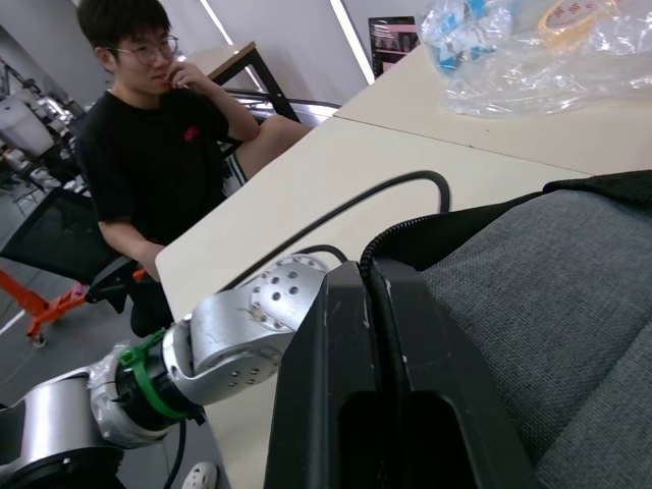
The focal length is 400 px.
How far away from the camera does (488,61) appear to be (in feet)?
1.728

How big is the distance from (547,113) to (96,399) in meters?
0.482

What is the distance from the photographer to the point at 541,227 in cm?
11.2

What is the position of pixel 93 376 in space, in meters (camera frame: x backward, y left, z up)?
(-0.273, 0.161, -0.092)

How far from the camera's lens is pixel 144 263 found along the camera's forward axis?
954mm

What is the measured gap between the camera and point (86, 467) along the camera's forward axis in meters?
0.247

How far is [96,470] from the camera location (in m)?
0.252

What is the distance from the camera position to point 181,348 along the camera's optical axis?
25.3 cm

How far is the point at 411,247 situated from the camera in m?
0.110

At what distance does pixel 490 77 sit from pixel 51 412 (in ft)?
1.794

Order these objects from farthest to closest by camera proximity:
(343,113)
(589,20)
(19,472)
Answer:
(343,113) → (589,20) → (19,472)

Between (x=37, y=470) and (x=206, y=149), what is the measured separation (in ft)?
3.292

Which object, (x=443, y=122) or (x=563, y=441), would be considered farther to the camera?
(x=443, y=122)

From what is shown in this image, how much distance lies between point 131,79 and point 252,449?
92.5cm

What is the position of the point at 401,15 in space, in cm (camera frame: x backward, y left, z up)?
(-99.8, -18.1, 56.0)

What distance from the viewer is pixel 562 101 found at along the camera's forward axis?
418 mm

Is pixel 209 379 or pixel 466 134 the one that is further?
pixel 466 134

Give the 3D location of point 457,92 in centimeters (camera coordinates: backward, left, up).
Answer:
(-52.6, -16.9, 19.5)

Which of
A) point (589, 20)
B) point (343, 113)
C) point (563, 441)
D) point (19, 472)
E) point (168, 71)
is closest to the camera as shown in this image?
point (563, 441)

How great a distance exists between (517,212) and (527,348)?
0.049 metres

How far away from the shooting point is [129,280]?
1058 mm

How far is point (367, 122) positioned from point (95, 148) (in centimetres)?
69.3

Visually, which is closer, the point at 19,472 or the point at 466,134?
the point at 19,472
